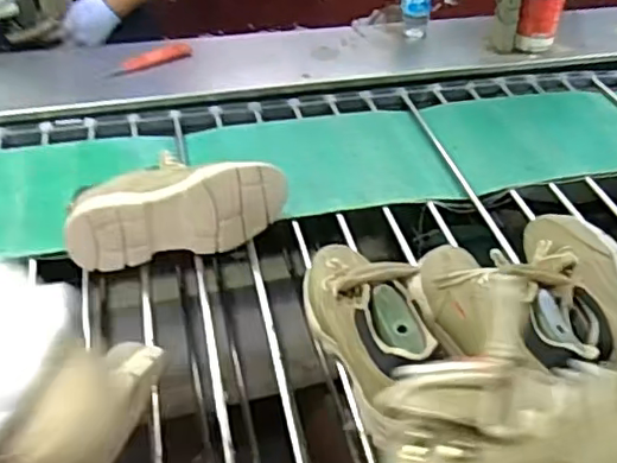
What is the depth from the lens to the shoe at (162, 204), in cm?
96.5
